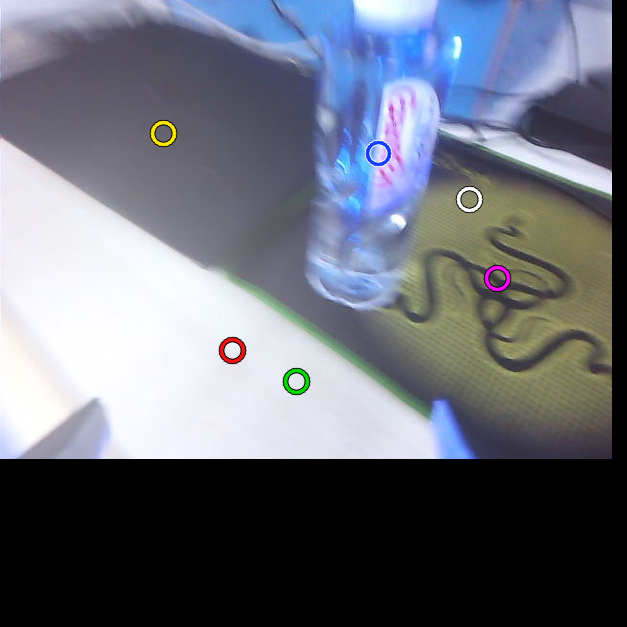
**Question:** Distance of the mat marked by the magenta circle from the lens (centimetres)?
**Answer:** 28.3 centimeters

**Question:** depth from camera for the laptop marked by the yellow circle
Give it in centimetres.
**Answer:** 36.6 centimeters

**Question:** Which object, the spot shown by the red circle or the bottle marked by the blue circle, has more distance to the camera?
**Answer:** the spot shown by the red circle

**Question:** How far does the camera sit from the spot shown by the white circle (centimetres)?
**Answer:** 33.8 centimeters

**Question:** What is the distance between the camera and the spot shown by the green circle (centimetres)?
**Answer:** 29.6 centimeters

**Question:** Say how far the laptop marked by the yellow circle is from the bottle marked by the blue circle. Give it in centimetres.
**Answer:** 23.6 centimeters

